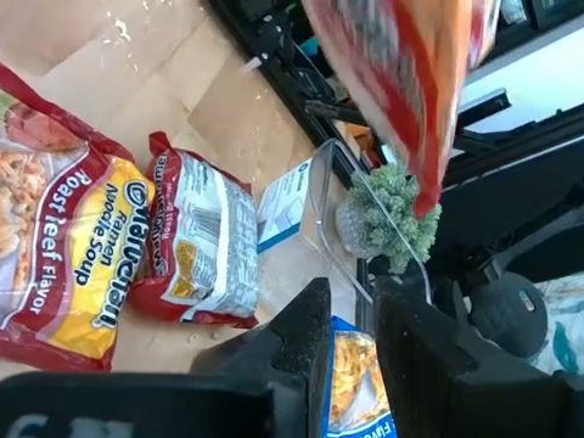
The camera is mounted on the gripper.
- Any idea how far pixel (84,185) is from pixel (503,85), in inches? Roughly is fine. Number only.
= 126
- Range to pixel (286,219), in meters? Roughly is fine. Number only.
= 0.34
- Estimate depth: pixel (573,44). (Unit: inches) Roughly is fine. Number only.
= 102
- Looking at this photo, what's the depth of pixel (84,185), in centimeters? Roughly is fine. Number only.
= 23
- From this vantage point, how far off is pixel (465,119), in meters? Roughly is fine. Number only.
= 2.79
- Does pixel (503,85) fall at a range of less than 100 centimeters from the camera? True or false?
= false
